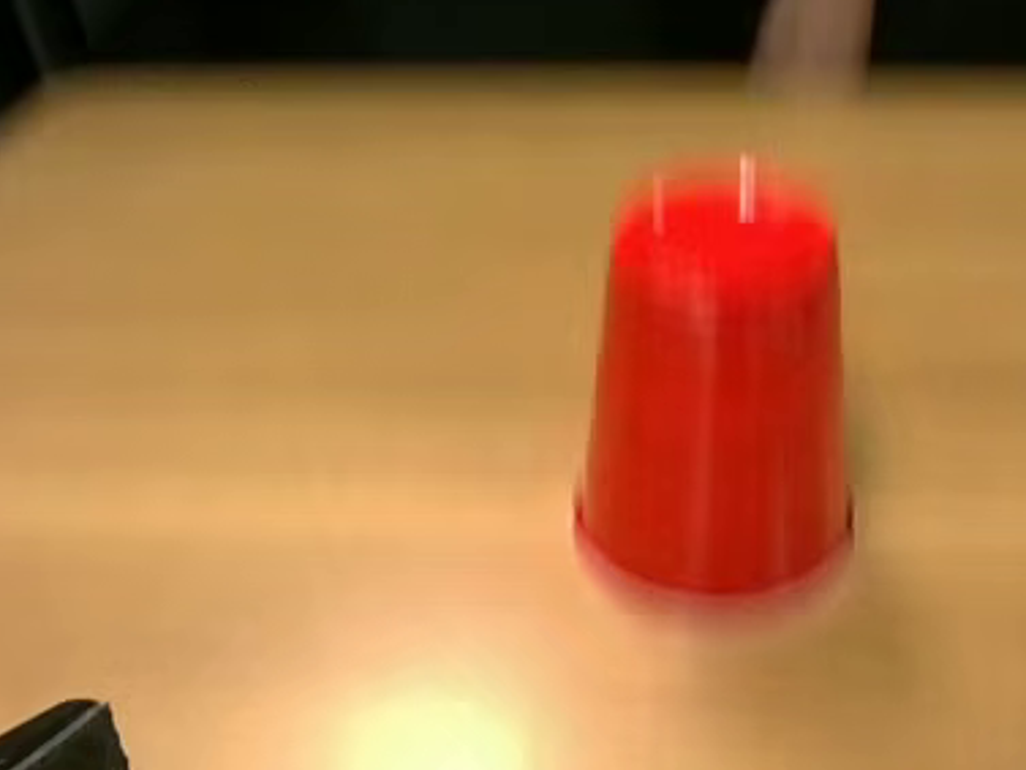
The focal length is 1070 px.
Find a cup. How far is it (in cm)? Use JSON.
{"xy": [714, 493], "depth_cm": 30.6}
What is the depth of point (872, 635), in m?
0.325
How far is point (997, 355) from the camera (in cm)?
42.8
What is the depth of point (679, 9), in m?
0.689
